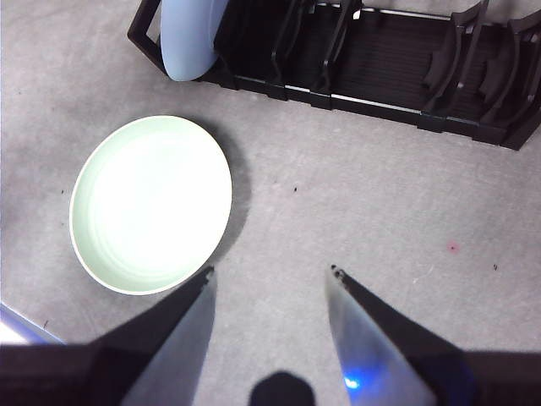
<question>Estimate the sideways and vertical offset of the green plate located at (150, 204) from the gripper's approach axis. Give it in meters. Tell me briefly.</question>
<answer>Go 0.146 m left and 0.091 m down.</answer>
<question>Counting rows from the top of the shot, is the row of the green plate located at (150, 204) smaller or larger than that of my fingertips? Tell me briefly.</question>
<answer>The row number is smaller for the green plate located at (150, 204).</answer>
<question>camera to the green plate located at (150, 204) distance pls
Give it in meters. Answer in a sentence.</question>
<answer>The green plate located at (150, 204) sits 0.445 m from the camera.</answer>
